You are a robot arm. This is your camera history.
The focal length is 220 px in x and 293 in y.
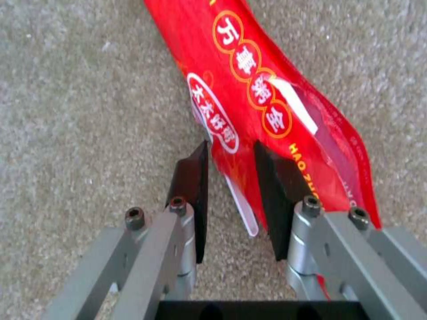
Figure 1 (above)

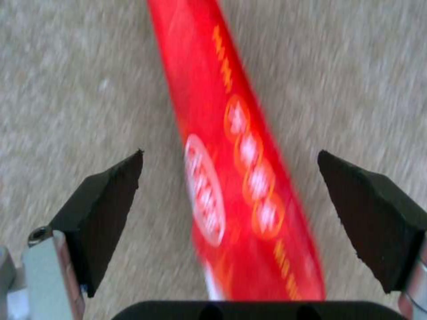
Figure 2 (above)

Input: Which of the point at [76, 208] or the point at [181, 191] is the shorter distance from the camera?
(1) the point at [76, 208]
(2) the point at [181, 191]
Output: 1
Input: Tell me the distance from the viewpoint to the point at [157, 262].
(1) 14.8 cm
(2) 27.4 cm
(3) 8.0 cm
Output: 1
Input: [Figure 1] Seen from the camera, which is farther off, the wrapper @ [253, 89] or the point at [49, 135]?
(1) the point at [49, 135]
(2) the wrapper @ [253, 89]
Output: 1
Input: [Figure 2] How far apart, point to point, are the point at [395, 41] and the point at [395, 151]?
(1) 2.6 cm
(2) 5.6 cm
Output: 2
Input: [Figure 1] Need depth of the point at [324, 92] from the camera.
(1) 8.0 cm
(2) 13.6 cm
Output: 2
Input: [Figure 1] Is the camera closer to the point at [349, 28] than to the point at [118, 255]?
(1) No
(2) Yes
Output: 1
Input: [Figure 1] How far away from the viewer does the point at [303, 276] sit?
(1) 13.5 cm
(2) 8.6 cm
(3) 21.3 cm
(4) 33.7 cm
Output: 2
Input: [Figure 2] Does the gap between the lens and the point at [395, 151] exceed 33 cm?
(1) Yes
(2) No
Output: 2
